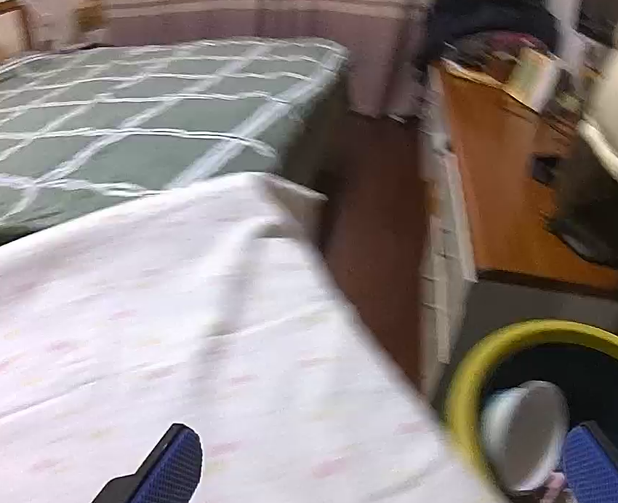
| the surface at (393, 410) z distance from camera (centimetres) | 22 |
| the white-sheeted bed located at (251, 380) vs the surface at (574, 244) farther | surface at (574, 244) |
| closer to camera (the surface at (556, 252) vs the surface at (267, 156)) | surface at (556, 252) |
